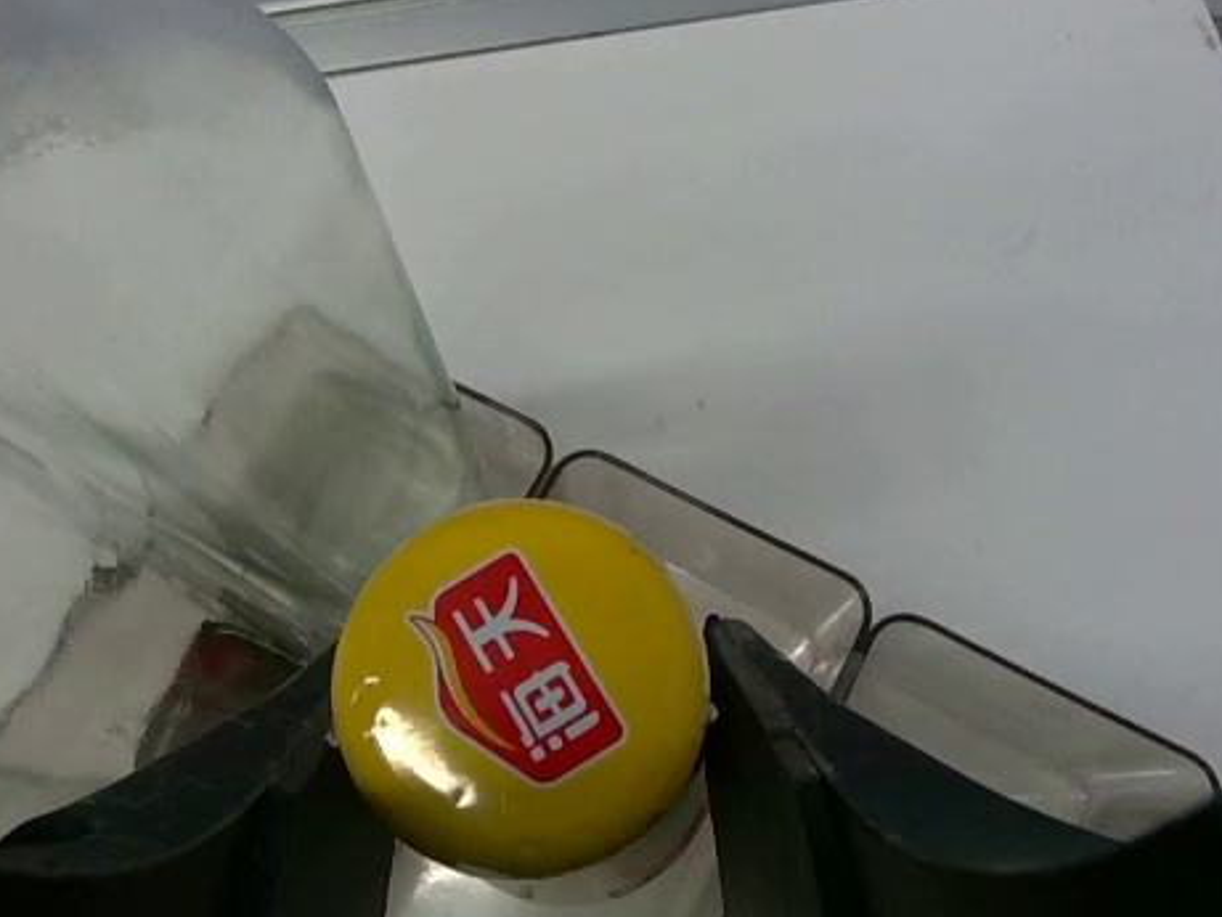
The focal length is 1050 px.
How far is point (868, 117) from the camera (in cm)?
32.8
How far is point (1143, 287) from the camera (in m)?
0.305
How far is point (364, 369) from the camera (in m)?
0.164
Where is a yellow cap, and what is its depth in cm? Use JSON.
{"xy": [518, 674], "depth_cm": 9.1}
